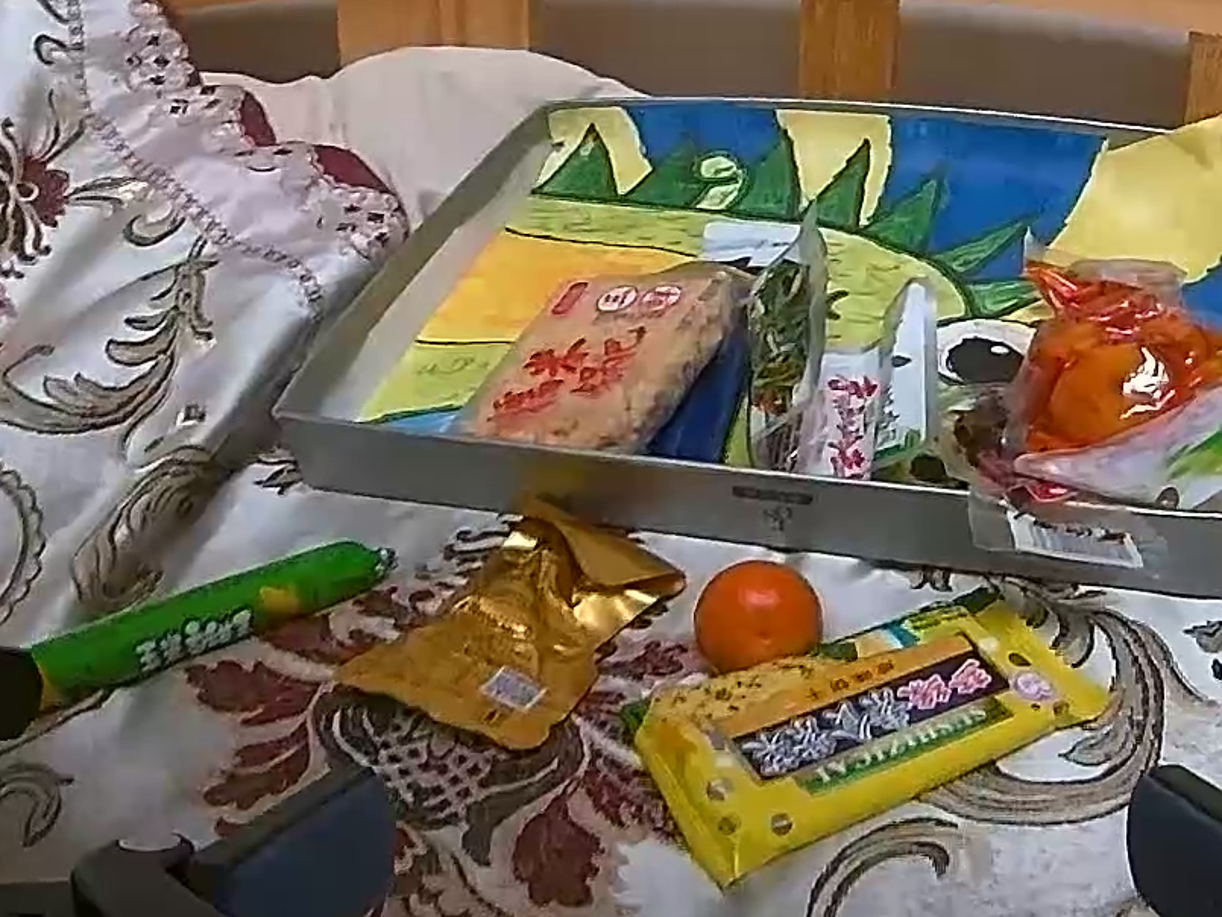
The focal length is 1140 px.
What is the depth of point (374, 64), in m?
0.537
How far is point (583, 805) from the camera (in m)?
0.258
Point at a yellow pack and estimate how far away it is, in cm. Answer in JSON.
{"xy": [761, 759], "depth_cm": 25.8}
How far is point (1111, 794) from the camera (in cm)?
25.6
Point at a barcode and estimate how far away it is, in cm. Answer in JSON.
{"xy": [1055, 541], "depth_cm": 27.2}
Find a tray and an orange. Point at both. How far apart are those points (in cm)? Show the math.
Tray: pixel (1207, 554), depth ≈ 30.3 cm
Orange: pixel (761, 609), depth ≈ 29.6 cm
Gap across the image ≈ 12.7 cm
Depth gap = 30.3 - 29.6 = 0.7 cm
Distance = sqrt(gap across the image^2 + depth gap^2) = sqrt(12.7^2 + 0.7^2) = 12.7 cm
